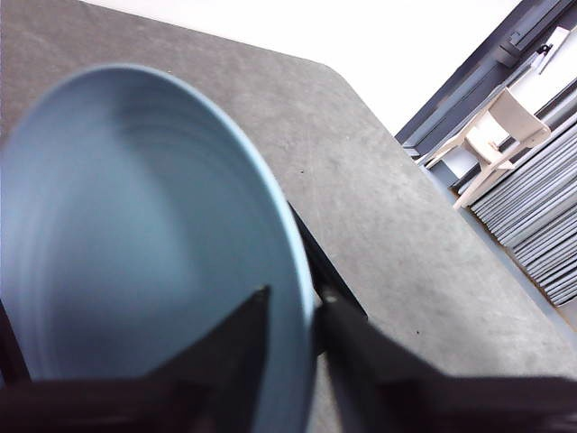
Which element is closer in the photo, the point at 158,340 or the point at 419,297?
the point at 158,340

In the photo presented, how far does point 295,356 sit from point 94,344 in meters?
0.10

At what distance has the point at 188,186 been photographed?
0.15m

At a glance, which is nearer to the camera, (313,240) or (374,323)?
(313,240)

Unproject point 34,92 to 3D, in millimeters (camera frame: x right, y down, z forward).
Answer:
(-229, -110, 361)

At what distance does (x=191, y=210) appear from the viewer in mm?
155

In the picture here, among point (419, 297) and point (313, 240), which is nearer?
point (313, 240)

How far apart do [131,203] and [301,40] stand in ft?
2.27

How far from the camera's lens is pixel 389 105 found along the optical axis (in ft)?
4.07

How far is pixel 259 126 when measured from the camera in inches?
21.73

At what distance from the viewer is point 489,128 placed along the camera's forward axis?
8.365 ft

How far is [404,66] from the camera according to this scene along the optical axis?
1085mm

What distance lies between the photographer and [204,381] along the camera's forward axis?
0.253ft

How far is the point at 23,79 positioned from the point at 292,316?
1.224 feet

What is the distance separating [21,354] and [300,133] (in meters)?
0.48

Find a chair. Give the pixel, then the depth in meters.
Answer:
(495, 127), 2.544 meters

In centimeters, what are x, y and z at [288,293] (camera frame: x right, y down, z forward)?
(-0.2, 2.3, 12.2)

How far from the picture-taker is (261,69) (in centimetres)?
67.0
